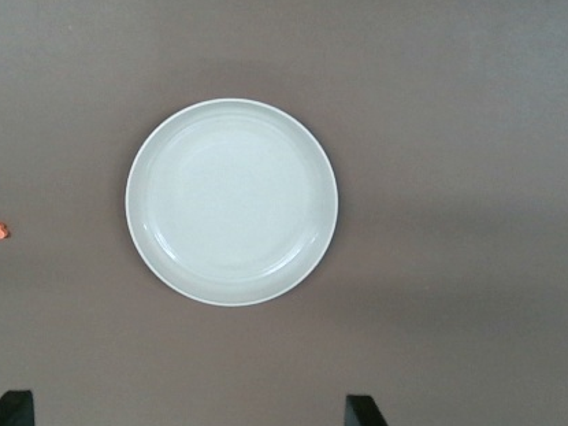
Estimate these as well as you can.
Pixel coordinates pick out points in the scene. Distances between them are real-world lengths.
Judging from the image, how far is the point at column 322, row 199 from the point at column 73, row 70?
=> 0.263 m
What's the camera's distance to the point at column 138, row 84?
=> 0.485 m
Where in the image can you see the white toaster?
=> not in view
